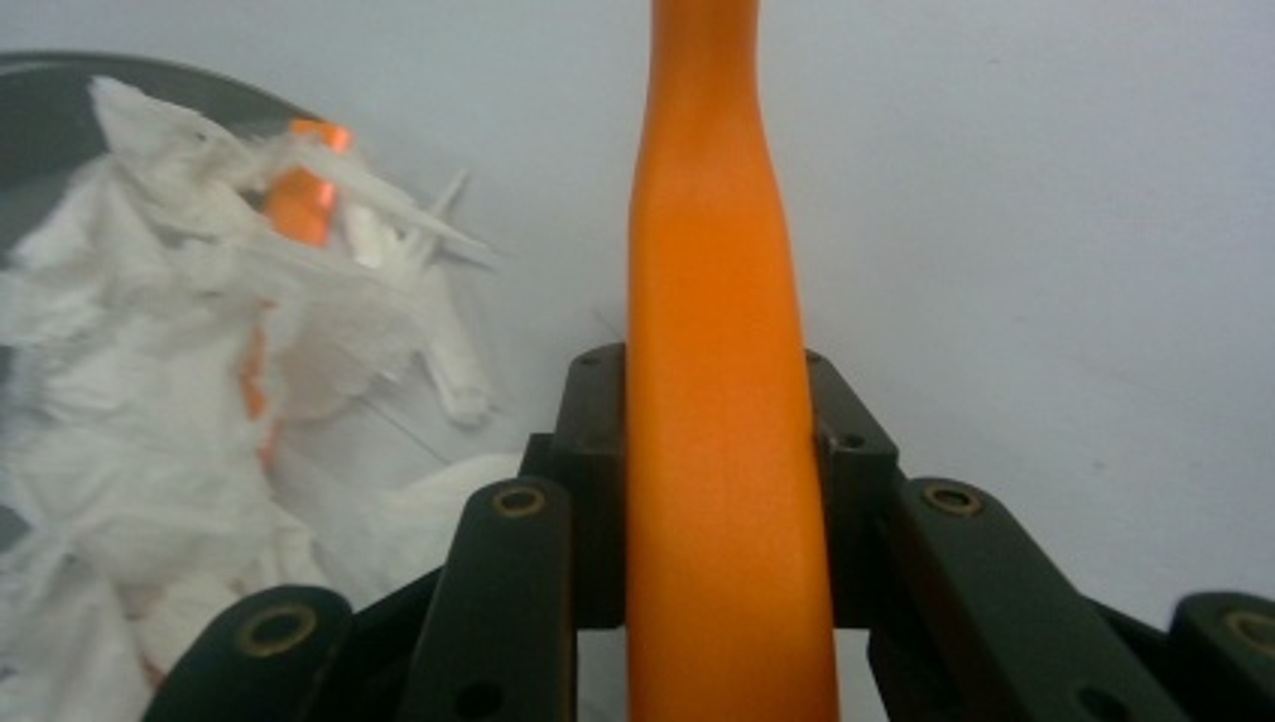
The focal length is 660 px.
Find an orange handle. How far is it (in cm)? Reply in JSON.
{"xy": [729, 612], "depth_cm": 7.0}
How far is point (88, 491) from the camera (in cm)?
13.9
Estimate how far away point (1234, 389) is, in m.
0.156
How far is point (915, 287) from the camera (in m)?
0.173
